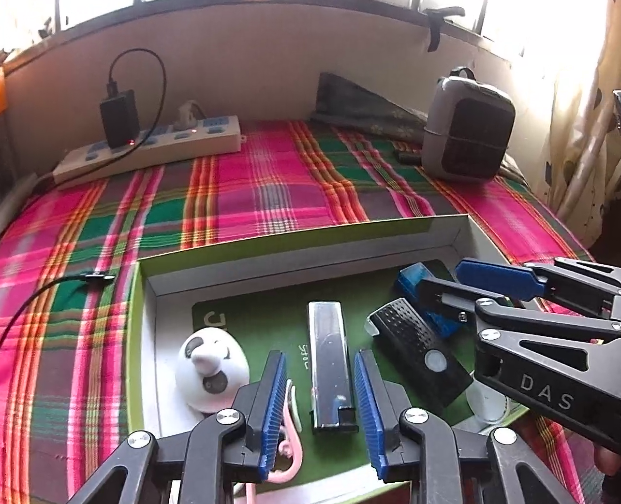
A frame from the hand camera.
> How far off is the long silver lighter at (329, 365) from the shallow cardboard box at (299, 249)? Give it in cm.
7.7 centimetres
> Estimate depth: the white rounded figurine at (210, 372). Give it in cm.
12.6 centimetres
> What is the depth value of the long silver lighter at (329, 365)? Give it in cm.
14.7 centimetres
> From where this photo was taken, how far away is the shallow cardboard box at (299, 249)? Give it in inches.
7.5 inches
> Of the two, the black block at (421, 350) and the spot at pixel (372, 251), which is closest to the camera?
the black block at (421, 350)
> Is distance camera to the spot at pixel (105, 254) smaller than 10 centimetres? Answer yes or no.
no
